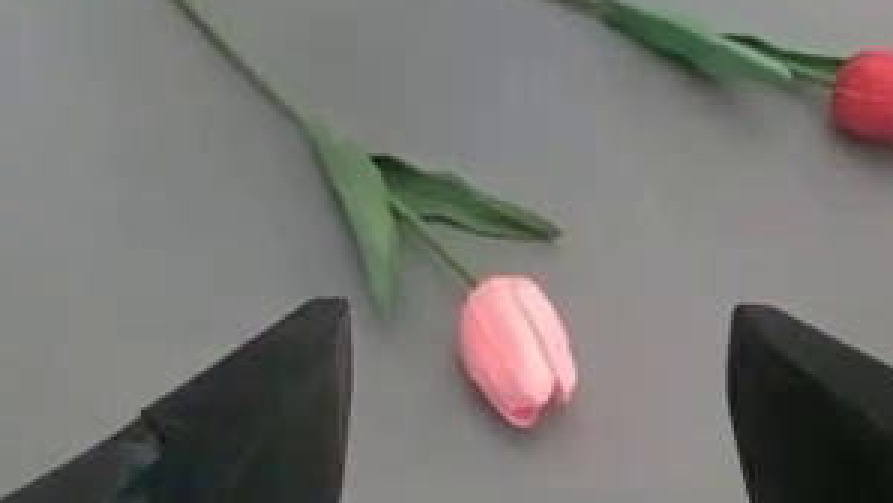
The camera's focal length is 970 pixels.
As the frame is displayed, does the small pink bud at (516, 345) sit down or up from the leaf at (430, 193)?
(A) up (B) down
B

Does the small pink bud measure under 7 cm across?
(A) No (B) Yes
B

